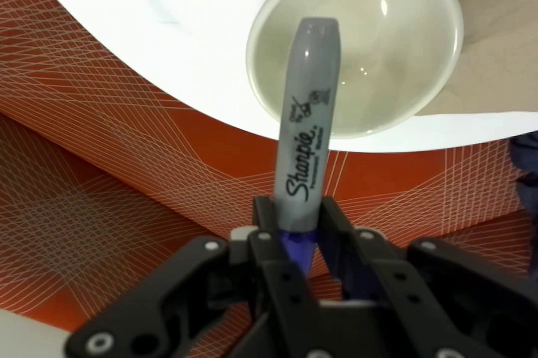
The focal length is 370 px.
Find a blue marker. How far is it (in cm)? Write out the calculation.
Pixel: (307, 124)
Edge pixels: (279, 141), (328, 147)
Span in pixels = √((328 − 279)² + (147 − 141)²) = 49 px
Physical span ≈ 2.0 cm
Depth = focal length × physical span / span in pixels = 370 × 2.0 / 49 = 15.1 cm
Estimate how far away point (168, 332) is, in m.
0.095
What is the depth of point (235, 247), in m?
0.129
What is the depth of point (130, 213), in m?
0.833
